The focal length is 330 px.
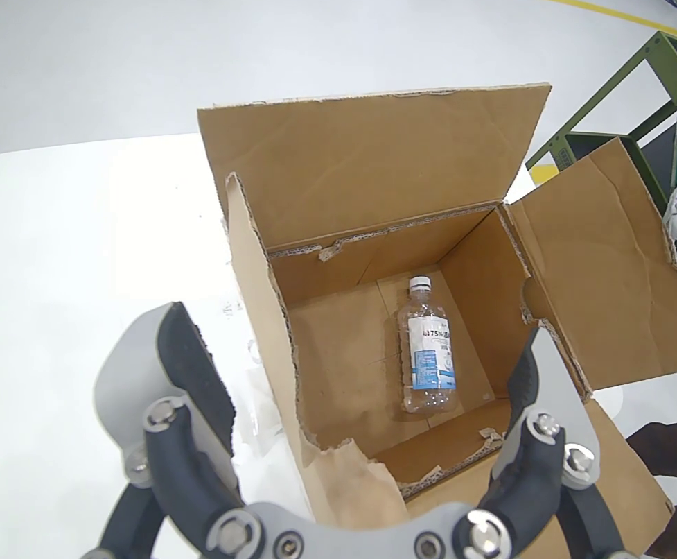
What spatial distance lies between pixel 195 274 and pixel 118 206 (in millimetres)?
140

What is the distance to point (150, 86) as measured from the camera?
4.186 ft

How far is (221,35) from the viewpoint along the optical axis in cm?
144.1

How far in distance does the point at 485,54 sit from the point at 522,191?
1.670 metres

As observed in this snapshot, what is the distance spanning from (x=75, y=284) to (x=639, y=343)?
0.622 metres

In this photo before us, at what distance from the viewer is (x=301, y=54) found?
4.929 ft

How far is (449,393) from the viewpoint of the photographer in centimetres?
38.1

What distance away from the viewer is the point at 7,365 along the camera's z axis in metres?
0.364

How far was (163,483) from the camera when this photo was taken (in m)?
0.068

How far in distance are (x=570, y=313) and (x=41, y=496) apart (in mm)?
595

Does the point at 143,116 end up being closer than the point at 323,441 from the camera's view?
No

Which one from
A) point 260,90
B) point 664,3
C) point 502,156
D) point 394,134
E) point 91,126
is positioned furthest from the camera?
point 664,3

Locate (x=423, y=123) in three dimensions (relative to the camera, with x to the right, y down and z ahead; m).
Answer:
(0.069, -0.125, 0.273)

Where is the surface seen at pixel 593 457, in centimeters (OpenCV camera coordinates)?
(6.4, 4.4, 7.2)

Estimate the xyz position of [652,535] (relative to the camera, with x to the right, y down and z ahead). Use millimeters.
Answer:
(265, 214, 221)

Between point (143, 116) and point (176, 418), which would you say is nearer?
point (176, 418)

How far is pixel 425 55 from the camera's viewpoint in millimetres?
1703

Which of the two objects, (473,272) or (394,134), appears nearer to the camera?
(394,134)

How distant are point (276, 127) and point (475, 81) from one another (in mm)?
1902

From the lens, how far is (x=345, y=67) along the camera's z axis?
1.535 meters

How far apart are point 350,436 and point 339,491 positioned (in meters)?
0.246

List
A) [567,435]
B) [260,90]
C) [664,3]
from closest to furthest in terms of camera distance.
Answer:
1. [567,435]
2. [260,90]
3. [664,3]

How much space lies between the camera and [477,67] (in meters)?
1.767
